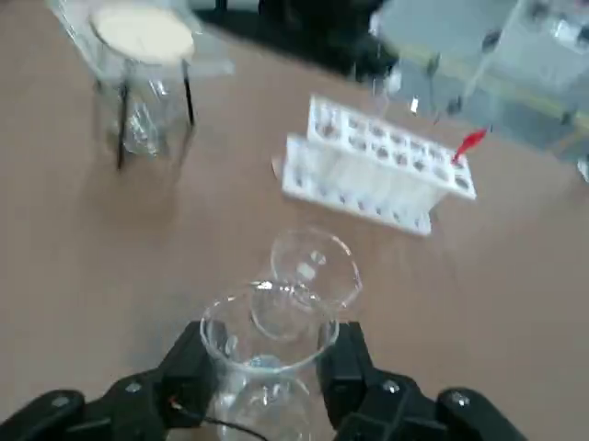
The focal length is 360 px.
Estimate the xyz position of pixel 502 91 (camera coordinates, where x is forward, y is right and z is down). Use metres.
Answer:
(2.592, 1.503, -0.979)

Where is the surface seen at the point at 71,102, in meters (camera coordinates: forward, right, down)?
(0.413, -0.265, -0.143)

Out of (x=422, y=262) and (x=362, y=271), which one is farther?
(x=422, y=262)

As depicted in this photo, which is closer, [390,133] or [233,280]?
[233,280]

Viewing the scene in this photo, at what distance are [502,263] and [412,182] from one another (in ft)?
0.710

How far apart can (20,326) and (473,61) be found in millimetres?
3158

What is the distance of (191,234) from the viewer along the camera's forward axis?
376 mm

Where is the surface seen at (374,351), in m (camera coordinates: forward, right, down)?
(0.376, 0.081, 0.135)

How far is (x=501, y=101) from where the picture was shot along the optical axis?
2.651 metres

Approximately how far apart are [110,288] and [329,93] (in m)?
0.465

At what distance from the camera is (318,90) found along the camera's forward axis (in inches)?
23.80

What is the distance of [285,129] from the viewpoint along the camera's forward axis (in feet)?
1.709

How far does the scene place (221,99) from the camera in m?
0.507

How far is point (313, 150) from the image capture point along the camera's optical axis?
1.527 ft

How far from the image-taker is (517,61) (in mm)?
2406

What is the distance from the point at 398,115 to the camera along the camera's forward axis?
65.3 centimetres

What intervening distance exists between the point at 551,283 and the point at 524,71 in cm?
254.0

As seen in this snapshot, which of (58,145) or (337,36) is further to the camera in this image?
(337,36)

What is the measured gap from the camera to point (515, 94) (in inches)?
102.12

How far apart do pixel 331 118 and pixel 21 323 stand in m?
0.351

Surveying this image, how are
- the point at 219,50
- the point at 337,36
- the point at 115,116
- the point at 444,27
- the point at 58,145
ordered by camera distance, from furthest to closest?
the point at 444,27 > the point at 337,36 > the point at 219,50 > the point at 115,116 > the point at 58,145

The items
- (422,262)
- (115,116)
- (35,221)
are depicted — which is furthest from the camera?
(422,262)

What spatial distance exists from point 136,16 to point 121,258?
0.753 ft
